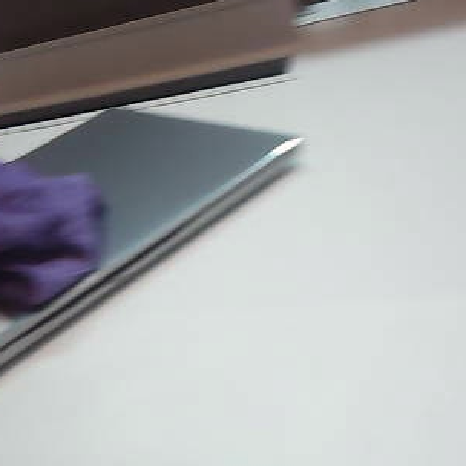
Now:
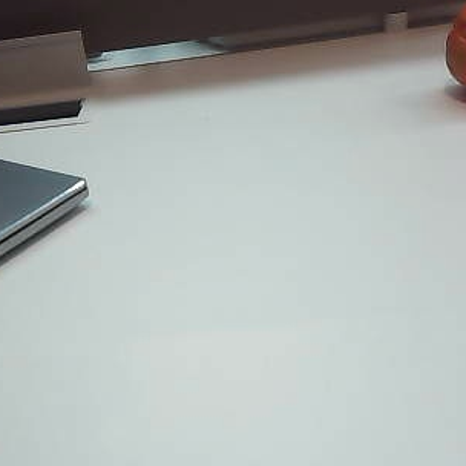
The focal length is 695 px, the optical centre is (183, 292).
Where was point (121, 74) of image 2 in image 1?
[333, 25]
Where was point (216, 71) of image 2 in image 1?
[441, 11]
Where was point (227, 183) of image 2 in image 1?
[458, 133]
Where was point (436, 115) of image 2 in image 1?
out of view
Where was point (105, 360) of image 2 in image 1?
[324, 326]
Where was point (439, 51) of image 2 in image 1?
out of view
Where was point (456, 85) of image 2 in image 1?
out of view
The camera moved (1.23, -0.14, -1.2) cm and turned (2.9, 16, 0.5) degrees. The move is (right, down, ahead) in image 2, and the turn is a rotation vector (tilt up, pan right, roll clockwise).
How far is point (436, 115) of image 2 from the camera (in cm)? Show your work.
Match in image 1: out of view, so can't triangulate
Depth ≈ 54.9 cm
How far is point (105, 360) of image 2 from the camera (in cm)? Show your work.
Match in image 1: (324, 326)
Lens distortion: small
With the camera's turn undone = (324, 326) rotated by (-2.9, -16, -0.5) degrees = (128, 360)
Shift in x = 128 - 105 = 23 px
Pixels from centre = 128 - 183 = -55 px
Depth = (focal length × move right - pixels from centre × move ahead) / shift = (695 × 1.23 - (-55) × (-1.2)) / 23 = (854.85 - 66) / 23 = 788.85 / 23 = 34.3 cm
